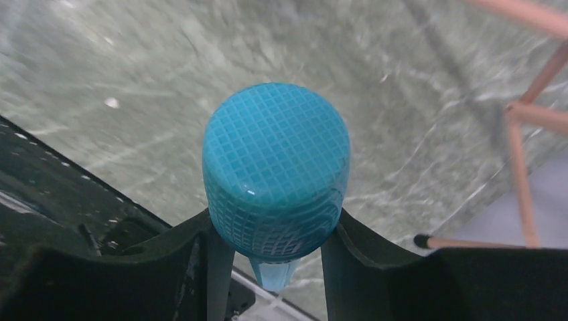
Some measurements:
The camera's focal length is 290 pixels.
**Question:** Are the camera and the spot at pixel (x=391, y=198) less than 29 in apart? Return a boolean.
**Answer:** True

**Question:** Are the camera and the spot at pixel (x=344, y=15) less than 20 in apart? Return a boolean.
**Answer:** True

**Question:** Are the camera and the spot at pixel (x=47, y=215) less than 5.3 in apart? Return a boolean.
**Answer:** False

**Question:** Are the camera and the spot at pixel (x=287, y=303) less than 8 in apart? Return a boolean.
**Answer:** False

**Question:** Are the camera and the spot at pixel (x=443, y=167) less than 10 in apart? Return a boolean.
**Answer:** False

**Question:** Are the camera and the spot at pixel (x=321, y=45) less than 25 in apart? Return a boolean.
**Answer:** True

